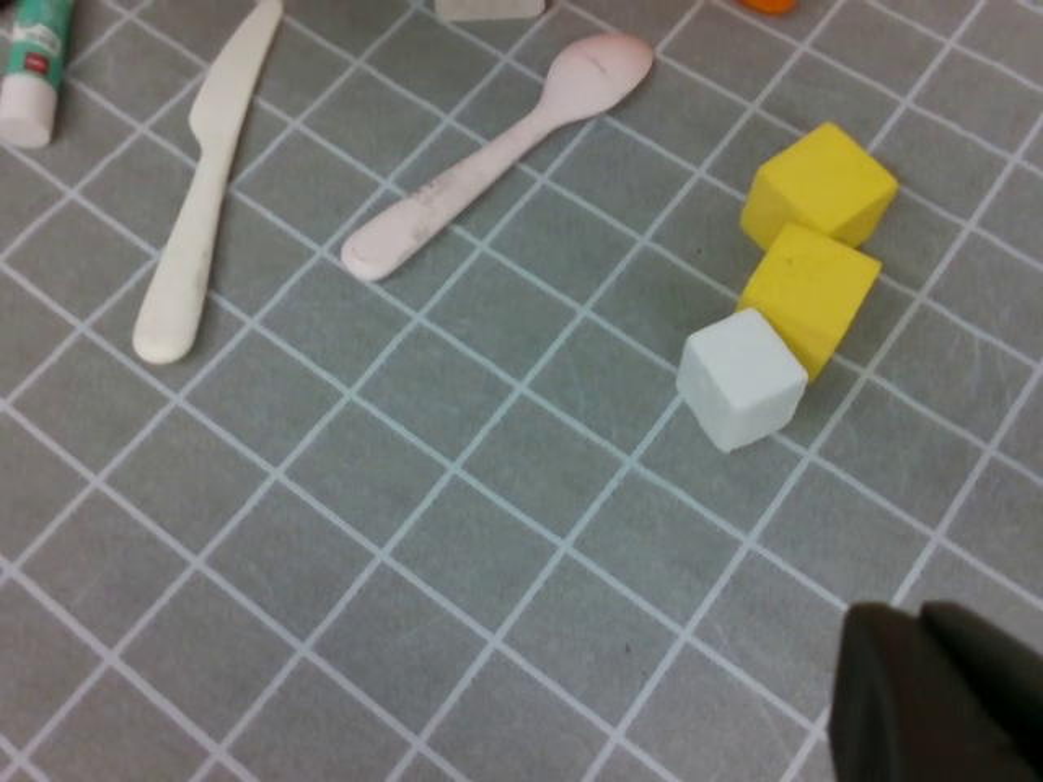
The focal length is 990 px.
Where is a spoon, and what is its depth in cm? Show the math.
Position in the image: (595, 72)
Endpoints: (343, 261), (639, 39)
Size in the image = √((639 − 343)² + (261 − 39)²) = 370 px
Real size ≈ 15.9 cm
Depth = focal length × real size / size in the image = 990 × 15.9 / 370 = 42.5 cm
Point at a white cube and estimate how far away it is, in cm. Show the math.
Position in the image: (740, 378)
Endpoints: (692, 410), (788, 348)
Size in the image = √((788 − 692)² + (410 − 348)²) = 114 px
Real size ≈ 4.1 cm
Depth = focal length × real size / size in the image = 990 × 4.1 / 114 = 35.6 cm
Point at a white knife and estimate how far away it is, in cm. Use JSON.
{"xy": [171, 308], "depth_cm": 37.1}
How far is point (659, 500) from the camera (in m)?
0.351
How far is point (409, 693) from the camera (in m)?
0.325
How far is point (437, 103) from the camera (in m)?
0.413
